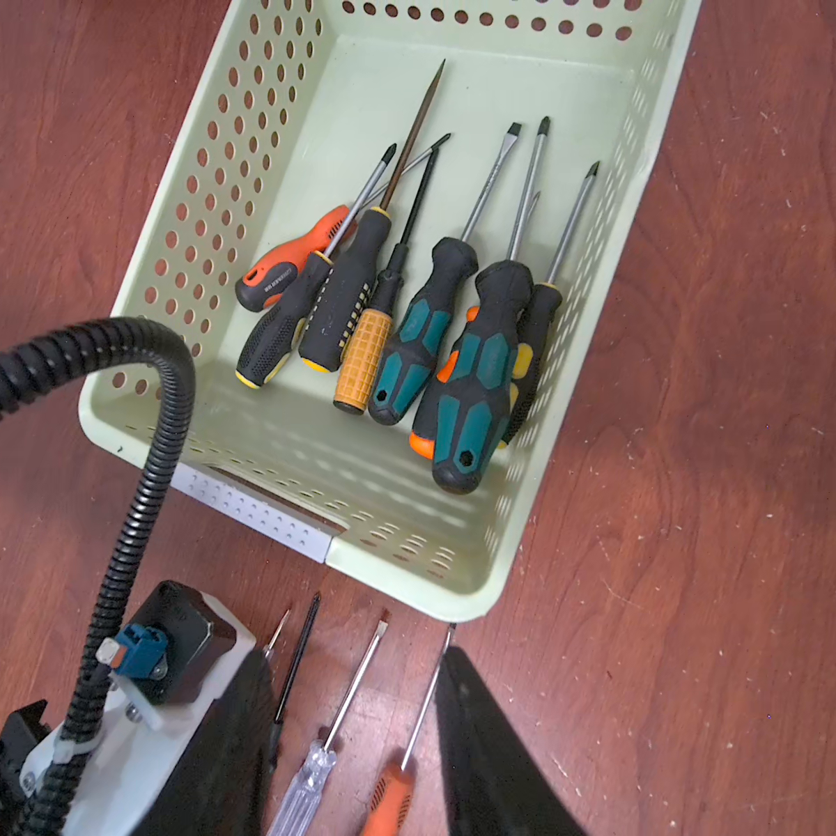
If the image is covered over from the bottom upward, is the orange-handled screwdriver at 392,793 hidden before the long-shafted screwdriver at 411,350? Return JSON.

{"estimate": "yes"}

Which of the long-shafted screwdriver at 411,350 or the orange-handled screwdriver at 392,793 survives longer if the picture is cropped downward from its top? Return JSON.

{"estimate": "the orange-handled screwdriver"}

